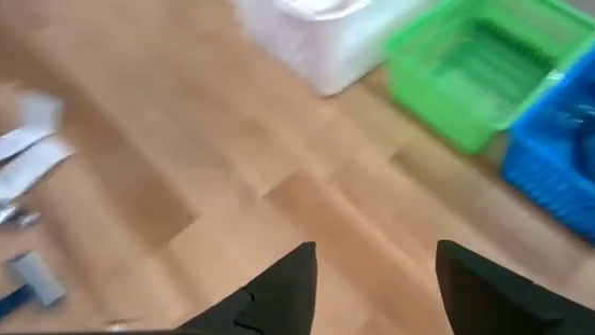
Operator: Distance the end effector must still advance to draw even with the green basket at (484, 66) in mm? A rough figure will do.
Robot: 255mm.
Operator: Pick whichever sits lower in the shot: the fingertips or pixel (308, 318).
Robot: Pixel (308, 318).
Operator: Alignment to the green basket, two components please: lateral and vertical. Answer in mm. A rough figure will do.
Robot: Right 117mm and up 53mm.
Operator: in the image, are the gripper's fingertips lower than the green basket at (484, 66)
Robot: Yes.
